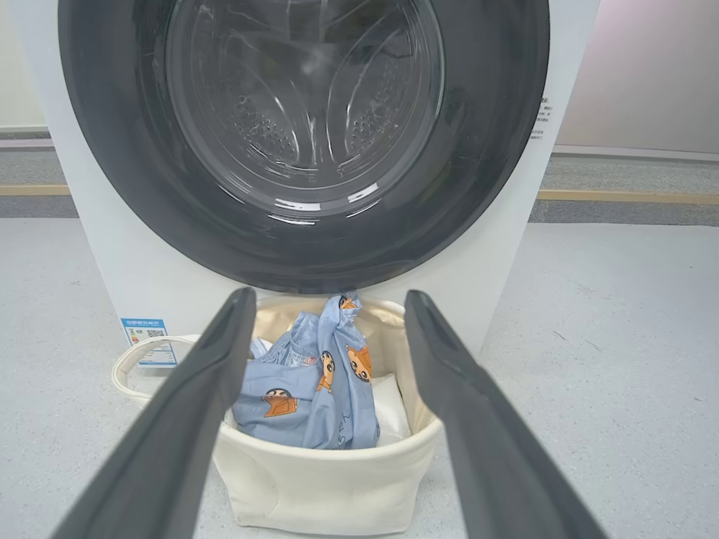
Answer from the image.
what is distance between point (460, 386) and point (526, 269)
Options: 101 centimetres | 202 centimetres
101 centimetres

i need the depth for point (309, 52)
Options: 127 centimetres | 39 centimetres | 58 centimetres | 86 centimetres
39 centimetres

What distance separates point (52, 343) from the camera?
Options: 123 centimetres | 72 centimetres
72 centimetres

